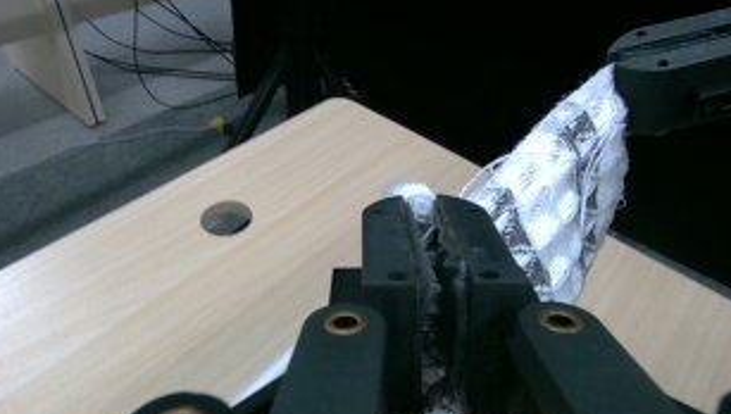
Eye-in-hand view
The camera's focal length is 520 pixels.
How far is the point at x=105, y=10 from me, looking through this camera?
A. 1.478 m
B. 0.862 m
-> A.
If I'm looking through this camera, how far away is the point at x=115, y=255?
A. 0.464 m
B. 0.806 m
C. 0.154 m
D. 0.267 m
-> A.
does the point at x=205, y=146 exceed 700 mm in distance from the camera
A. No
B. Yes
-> B.
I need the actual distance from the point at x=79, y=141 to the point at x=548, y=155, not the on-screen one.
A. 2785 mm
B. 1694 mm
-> B.
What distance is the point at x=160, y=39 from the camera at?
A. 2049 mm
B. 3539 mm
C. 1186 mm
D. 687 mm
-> A.
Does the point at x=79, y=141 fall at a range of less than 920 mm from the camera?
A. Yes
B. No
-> B.
